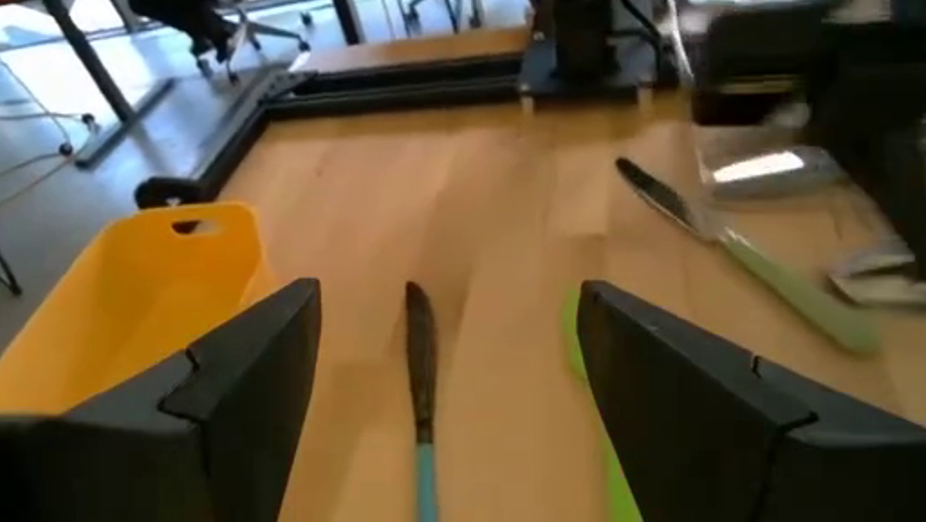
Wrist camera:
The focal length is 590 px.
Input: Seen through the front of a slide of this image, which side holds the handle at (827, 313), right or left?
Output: right
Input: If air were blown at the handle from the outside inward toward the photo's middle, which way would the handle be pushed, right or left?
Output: left
